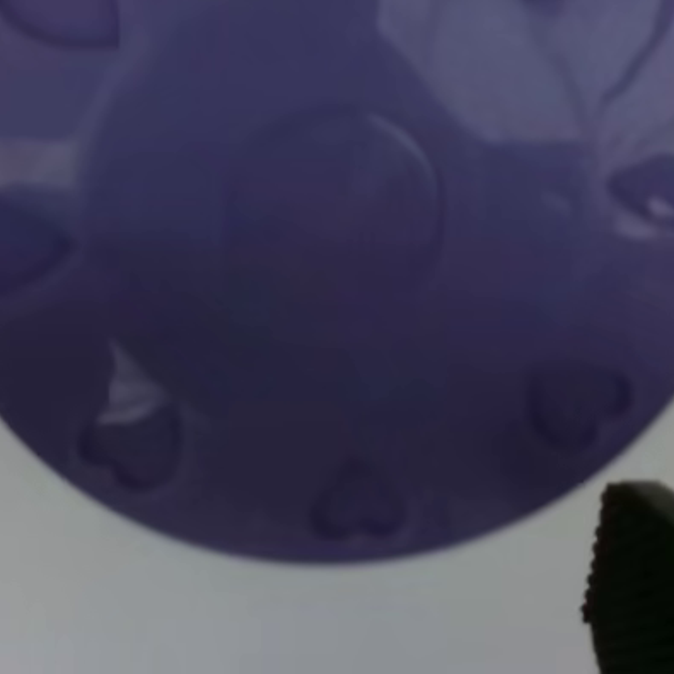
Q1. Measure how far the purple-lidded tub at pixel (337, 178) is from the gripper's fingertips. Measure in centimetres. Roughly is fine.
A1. The fingertips are 5 centimetres from the purple-lidded tub at pixel (337, 178).

